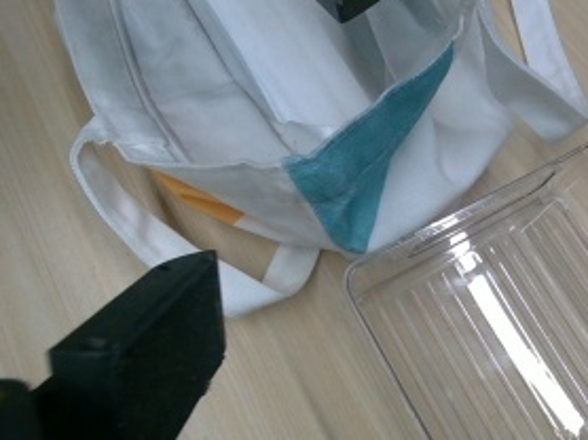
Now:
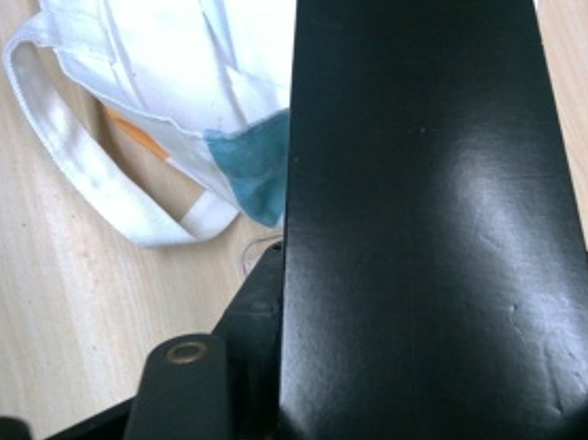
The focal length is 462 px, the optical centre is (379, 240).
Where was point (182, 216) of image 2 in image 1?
[263, 277]
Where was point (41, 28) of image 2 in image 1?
[98, 128]
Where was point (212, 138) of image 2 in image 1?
[292, 163]
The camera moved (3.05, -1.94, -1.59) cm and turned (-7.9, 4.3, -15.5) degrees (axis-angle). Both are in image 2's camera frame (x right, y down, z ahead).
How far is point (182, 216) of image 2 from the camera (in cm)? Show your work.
Same point in image 1: (263, 277)
Lens distortion: small
With the camera's turn undone = (263, 277) rotated by (7.9, -4.3, 15.5) degrees = (228, 176)
Disparity in x = 228 - 182 = 46 px
Pixels from centre = 228 - 379 = -151 px
Depth = (focal length * move right - pixels from centre * move ahead) / disparity = (462 * 3.05 - (-151) * (-1.59)) / 46 = (1409.1 - 240.09) / 46 = 1169.01 / 46 = 25.4 cm
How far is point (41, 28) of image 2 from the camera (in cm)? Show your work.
Same point in image 1: (98, 128)
Lens distortion: small
With the camera's turn undone = (98, 128) rotated by (7.9, -4.3, 15.5) degrees = (85, -35)
Disparity in y = -35 - 28 = -63 px
Pixels from centre = -35 - 240 = -275 px
Depth = (focal length * move down - pixels from centre * move ahead) / disparity = (462 * (-1.94) - (-275) * (-1.59)) / (-63) = (-896.28 - 437.25) / (-63) = -1333.53 / (-63) = 21.2 cm
